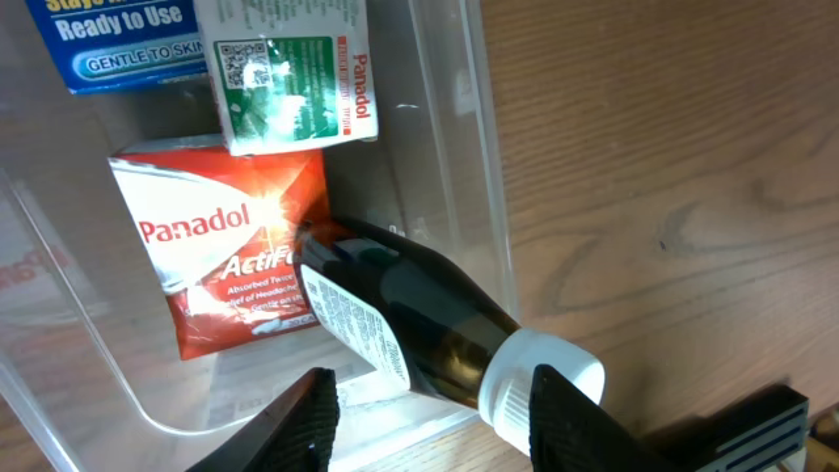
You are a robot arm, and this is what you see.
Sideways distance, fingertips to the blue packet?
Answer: Left 10.2 cm
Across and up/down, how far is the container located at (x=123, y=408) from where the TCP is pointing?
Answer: Left 14.7 cm; down 9.5 cm
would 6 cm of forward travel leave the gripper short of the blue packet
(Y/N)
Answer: Y
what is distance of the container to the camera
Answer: About 20.7 cm
